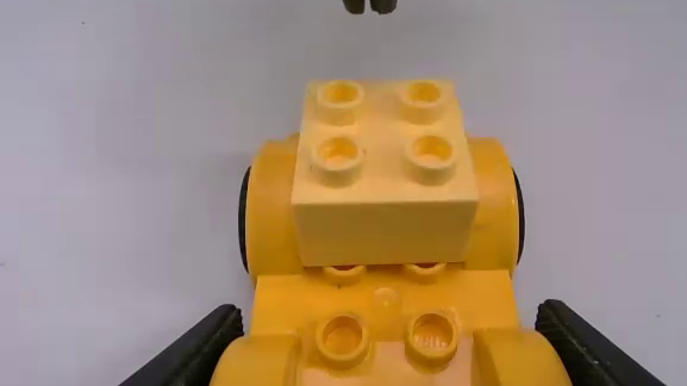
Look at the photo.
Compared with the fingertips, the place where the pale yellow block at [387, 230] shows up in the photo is higher.
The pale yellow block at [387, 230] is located 2.4 cm from the end effector's fingertips.
